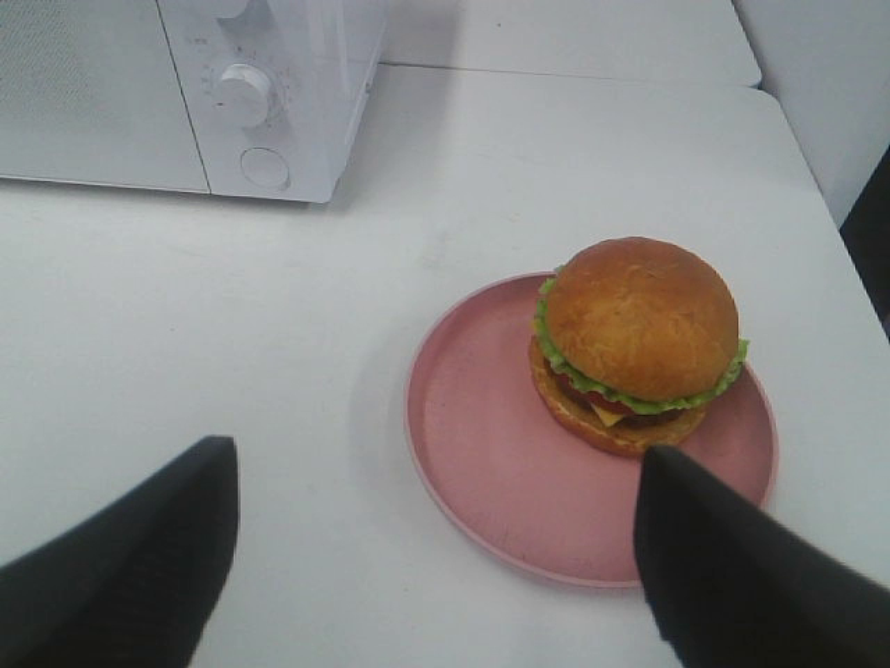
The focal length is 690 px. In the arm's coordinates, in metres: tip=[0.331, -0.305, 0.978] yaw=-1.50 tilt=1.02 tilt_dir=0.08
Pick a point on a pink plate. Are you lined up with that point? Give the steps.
Pink plate: pixel (473, 459)
Where the gripper would land if lowered vertically: below the picture
Error right in the picture: about 0.019 m
Error up in the picture: about 0.120 m
Picture right, in the arm's axes = (cos(yaw), sin(yaw)) = (cos(-1.50), sin(-1.50)) = (0.071, -0.997)
Picture up, in the arm's axes = (-sin(yaw), cos(yaw)) = (0.997, 0.071)
Move = error right * picture right + error up * picture up = 0.019 * (0.071, -0.997) + 0.120 * (0.997, 0.071) = (0.121, -0.010) m
Target = tip + move = (0.331, -0.305) + (0.121, -0.010) = (0.452, -0.315) m
Length of the move = sqrt(0.121^2 + (-0.010)^2) = 0.121 m
Lined up (within 0.02 m)? 0.121 >= 0.02, so no
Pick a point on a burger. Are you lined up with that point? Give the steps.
Burger: pixel (636, 344)
Where the gripper would land if lowered vertically: below the picture
Error right in the picture: about 0.093 m
Error up in the picture: about 0.138 m
Picture right, in the arm's axes = (cos(yaw), sin(yaw)) = (cos(-1.50), sin(-1.50)) = (0.071, -0.997)
Picture up, in the arm's axes = (-sin(yaw), cos(yaw)) = (0.997, 0.071)
Move = error right * picture right + error up * picture up = 0.093 * (0.071, -0.997) + 0.138 * (0.997, 0.071) = (0.144, -0.083) m
Target = tip + move = (0.331, -0.305) + (0.144, -0.083) = (0.475, -0.388) m
Length of the move = sqrt(0.144^2 + (-0.083)^2) = 0.166 m
Lined up (within 0.02 m)? 0.166 >= 0.02, so no
